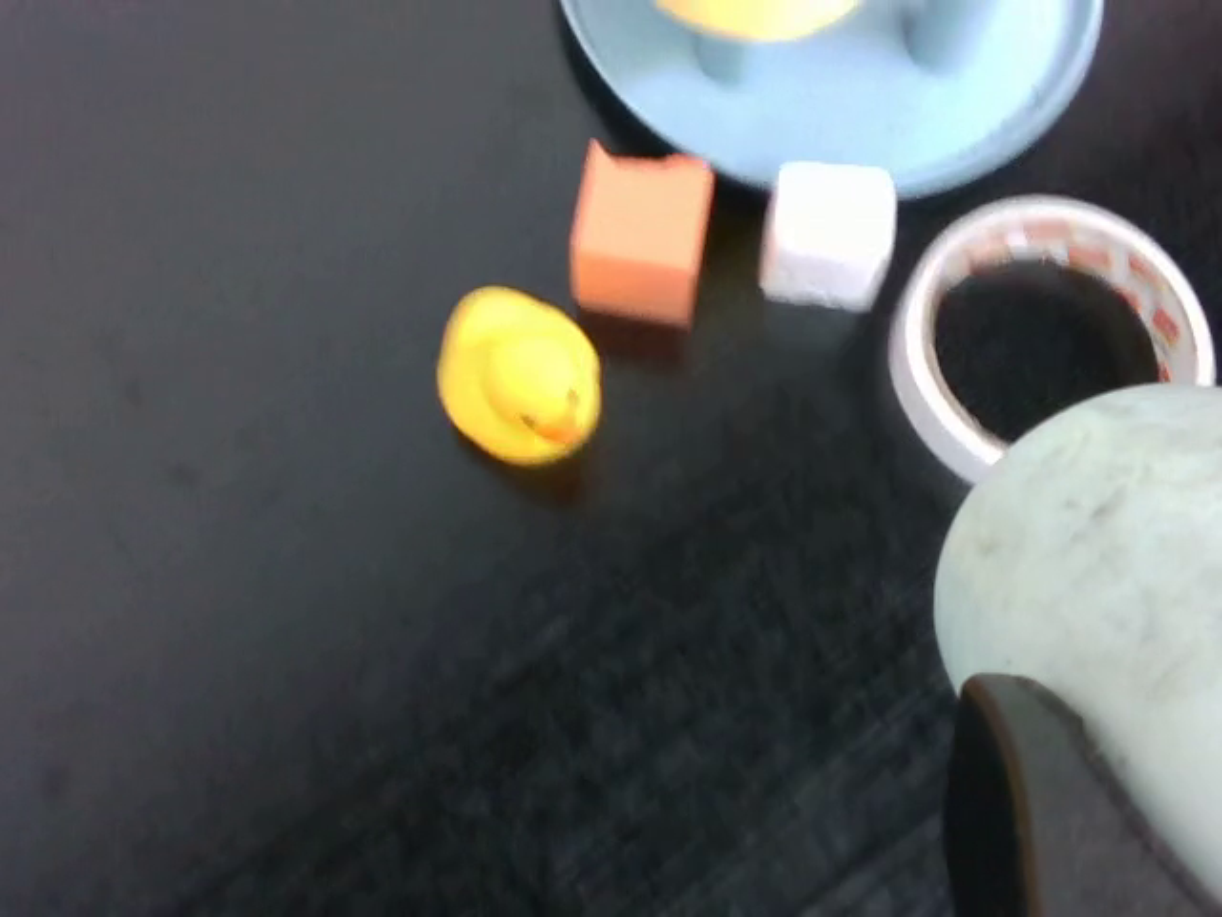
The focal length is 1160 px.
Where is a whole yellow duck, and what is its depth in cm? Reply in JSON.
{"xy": [518, 375], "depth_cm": 32.1}
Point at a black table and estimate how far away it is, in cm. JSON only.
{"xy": [249, 574], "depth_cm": 33.2}
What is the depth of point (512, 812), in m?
0.311
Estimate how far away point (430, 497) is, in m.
0.344
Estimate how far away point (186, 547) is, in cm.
33.4
